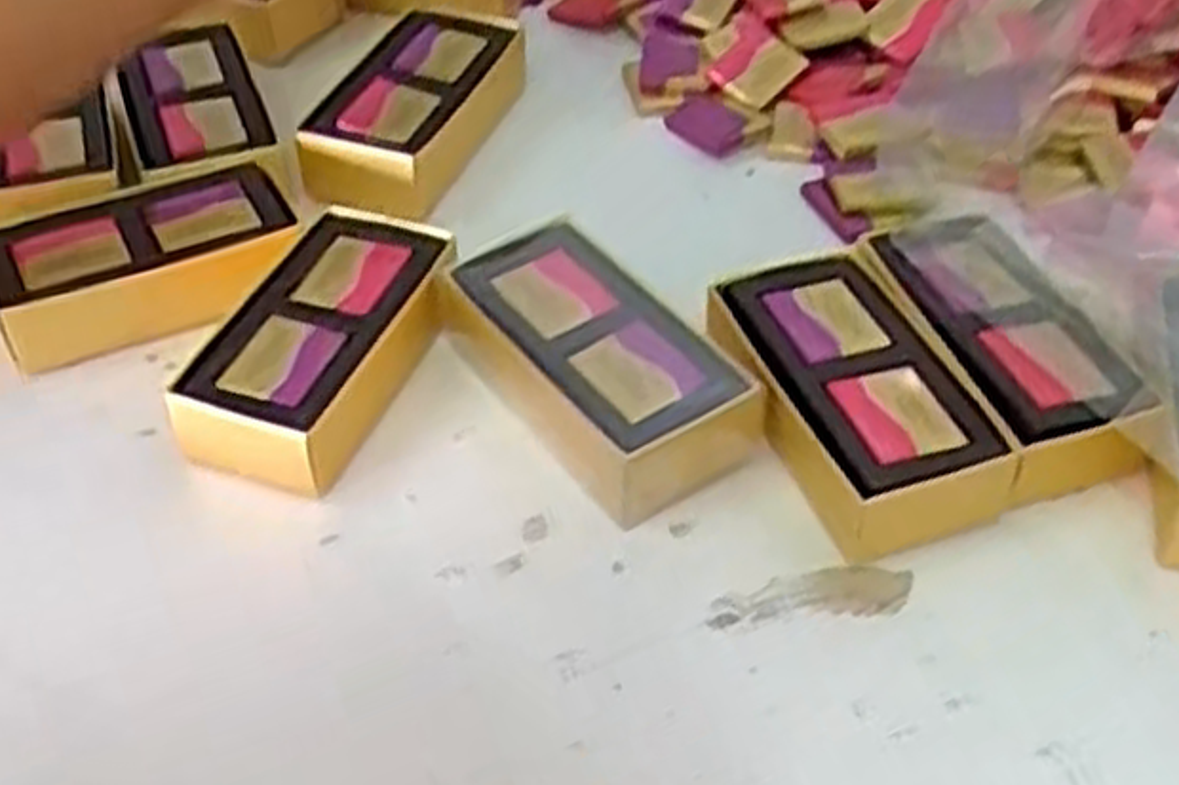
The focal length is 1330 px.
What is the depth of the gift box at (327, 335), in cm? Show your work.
Opposite edges: (406, 221), (225, 474)
True size ~ 10.8 cm
Apparent size = sqrt((406 - 225)**2 + (474 - 221)**2) = 311 px
Distance from the camera = focal length * true size / apparent size = 1330 * 10.8 / 311 = 46.2 cm
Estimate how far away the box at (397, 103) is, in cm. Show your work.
Opposite edges: (486, 18), (340, 205)
True size ~ 9.8 cm
Apparent size = sqrt((486 - 340)**2 + (205 - 18)**2) = 237 px
Distance from the camera = focal length * true size / apparent size = 1330 * 9.8 / 237 = 55.0 cm
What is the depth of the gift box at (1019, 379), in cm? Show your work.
Opposite edges: (939, 226), (1102, 482)
True size ~ 10.3 cm
Apparent size = sqrt((1102 - 939)**2 + (482 - 226)**2) = 303 px
Distance from the camera = focal length * true size / apparent size = 1330 * 10.3 / 303 = 45.2 cm
